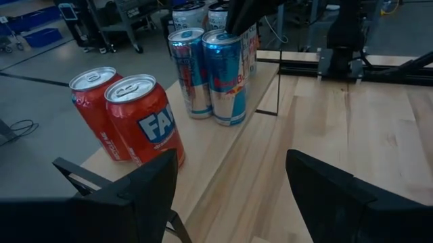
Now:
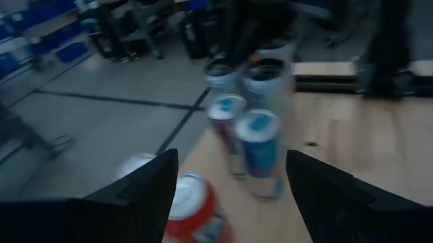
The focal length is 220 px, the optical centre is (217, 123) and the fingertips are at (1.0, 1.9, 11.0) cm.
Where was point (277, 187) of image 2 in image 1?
[239, 109]
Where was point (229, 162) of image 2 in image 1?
[191, 95]
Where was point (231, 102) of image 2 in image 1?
[191, 32]
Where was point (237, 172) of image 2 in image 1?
[199, 108]
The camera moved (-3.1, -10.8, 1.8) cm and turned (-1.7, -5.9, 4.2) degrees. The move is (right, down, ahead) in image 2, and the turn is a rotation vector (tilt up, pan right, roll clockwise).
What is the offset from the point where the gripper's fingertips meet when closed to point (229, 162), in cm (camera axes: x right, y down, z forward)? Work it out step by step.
Same point in image 1: (191, 95)
Lens distortion: small
Without the rotation = (191, 95) rotated by (1.7, 5.9, -4.2) degrees = (211, 90)
Disparity in y = 90 - 162 = -72 px
Pixels from centre = 90 - 123 = -33 px
Depth = (focal length * move down - pixels from centre * move ahead) / disparity = (220 * (-10.8) - (-33) * 1.8) / (-72) = (-2376 - (-59.4)) / (-72) = -2316.6 / (-72) = 32.2 cm
Right of the camera = (x - centre x) * depth / focal length = (229 - 217) * 32.2 / 220 = 1.8 cm
Down from the camera = (y - centre y) * depth / focal length = (162 - 123) * 32.2 / 220 = 5.7 cm
Offset = (right, down, depth) - fingertips = (1.8, 5.7, 32.2) - (1.0, 1.9, 11.0) = (0.8, 3.8, 21.2) cm
Would closing now pinch that exact spot? no
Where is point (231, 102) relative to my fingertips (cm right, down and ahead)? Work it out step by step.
Same point in image 1: (191, 32)
Lens distortion: small
Without the rotation = (191, 32) rotated by (1.7, 5.9, -4.2) degrees = (207, 26)
Disparity in y = 26 - 102 = -76 px
Pixels from centre = 26 - 123 = -97 px
Depth = (focal length * move down - pixels from centre * move ahead) / disparity = (220 * (-10.8) - (-97) * 1.8) / (-76) = (-2376 - (-174.6)) / (-76) = -2201.4 / (-76) = 29.0 cm
Right of the camera = (x - centre x) * depth / focal length = (231 - 217) * 29.0 / 220 = 1.8 cm
Down from the camera = (y - centre y) * depth / focal length = (102 - 123) * 29.0 / 220 = -2.8 cm
Offset = (right, down, depth) - fingertips = (1.8, -2.8, 29.0) - (1.0, 1.9, 11.0) = (0.8, -4.7, 18.0) cm
Would closing now pinch that exact spot? no
